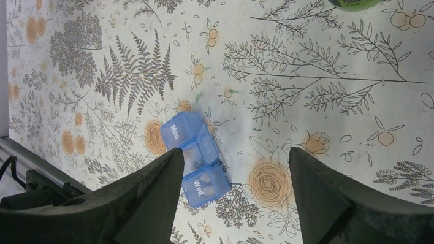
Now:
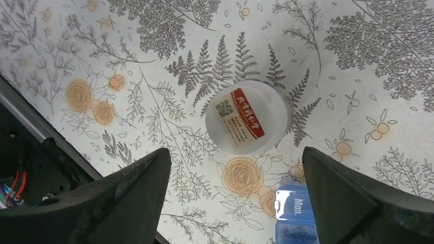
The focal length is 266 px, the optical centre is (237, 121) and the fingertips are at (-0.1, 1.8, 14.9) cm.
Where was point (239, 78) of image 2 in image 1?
[127, 68]
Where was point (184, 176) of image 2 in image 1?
[128, 161]
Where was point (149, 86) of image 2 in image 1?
[92, 109]
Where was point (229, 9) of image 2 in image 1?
[106, 27]
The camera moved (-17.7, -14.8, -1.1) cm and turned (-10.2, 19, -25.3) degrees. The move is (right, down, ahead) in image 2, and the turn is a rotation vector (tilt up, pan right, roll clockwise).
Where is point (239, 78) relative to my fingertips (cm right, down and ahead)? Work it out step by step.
Match in image 1: (127, 68)
Lens distortion: small
Corrected for the turn = (127, 68) rotated by (10.2, -19, 25.3) degrees = (50, -79)
Disparity in x = 50 - 239 = -189 px
Pixels from centre = 50 - 237 = -187 px
Depth = (focal length * move right - pixels from centre * move ahead) / disparity = (266 * (-17.7) - (-187) * (-1.1)) / (-189) = (-4708.2 - 205.7) / (-189) = -4913.9 / (-189) = 26.0 cm
Right of the camera = (x - centre x) * depth / focal length = (239 - 237) * 26.0 / 266 = 0.2 cm
Down from the camera = (y - centre y) * depth / focal length = (78 - 121) * 26.0 / 266 = -4.2 cm
Offset = (right, down, depth) - fingertips = (0.2, -4.2, 26.0) - (-0.1, 1.8, 14.9) = (0.3, -6.0, 11.1) cm
Is that point where the fingertips would close? no
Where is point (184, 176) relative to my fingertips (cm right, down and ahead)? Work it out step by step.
Match in image 1: (128, 161)
Lens distortion: small
Corrected for the turn = (128, 161) rotated by (10.2, -19, 25.3) degrees = (8, 33)
Disparity in x = 8 - 184 = -176 px
Pixels from centre = 8 - 237 = -229 px
Depth = (focal length * move right - pixels from centre * move ahead) / disparity = (266 * (-17.7) - (-229) * (-1.1)) / (-176) = (-4708.2 - 251.9) / (-176) = -4960.1 / (-176) = 28.2 cm
Right of the camera = (x - centre x) * depth / focal length = (184 - 237) * 28.2 / 266 = -5.6 cm
Down from the camera = (y - centre y) * depth / focal length = (176 - 121) * 28.2 / 266 = 5.8 cm
Offset = (right, down, depth) - fingertips = (-5.6, 5.8, 28.2) - (-0.1, 1.8, 14.9) = (-5.5, 4.0, 13.3) cm
Is that point where the fingertips would close? no
